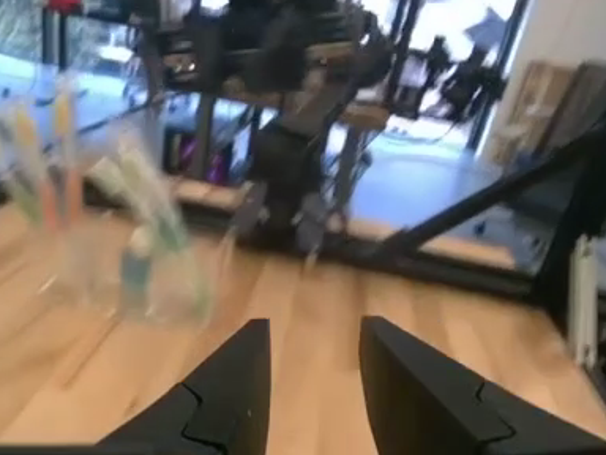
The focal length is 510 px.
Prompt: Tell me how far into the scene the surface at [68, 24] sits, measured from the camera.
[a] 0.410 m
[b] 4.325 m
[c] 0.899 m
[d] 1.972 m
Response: [b]

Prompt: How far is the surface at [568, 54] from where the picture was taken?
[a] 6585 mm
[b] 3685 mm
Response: [b]

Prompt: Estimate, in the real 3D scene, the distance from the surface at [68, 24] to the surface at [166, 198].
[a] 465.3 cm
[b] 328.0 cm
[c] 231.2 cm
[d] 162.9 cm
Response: [a]

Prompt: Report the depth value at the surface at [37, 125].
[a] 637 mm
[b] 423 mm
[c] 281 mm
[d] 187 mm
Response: [b]

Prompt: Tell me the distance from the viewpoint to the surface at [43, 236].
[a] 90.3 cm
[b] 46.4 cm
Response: [b]

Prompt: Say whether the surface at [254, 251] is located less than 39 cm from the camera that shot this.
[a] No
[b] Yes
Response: [a]

